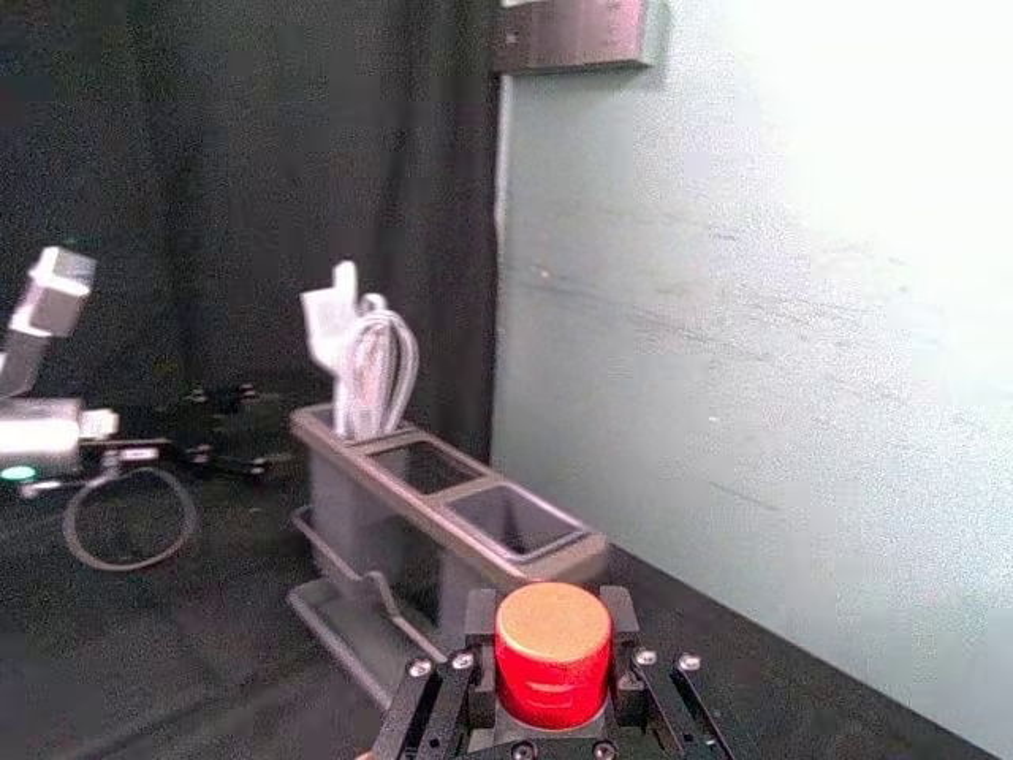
**Question:** The round red screw cap at 554,626 — how wide is it in reality (centimetres)?
**Answer:** I'd estimate 2.3 centimetres.

**Question:** What depth does the camera see the round red screw cap at 554,626 at (centimetres)?
**Answer:** 13.1 centimetres.

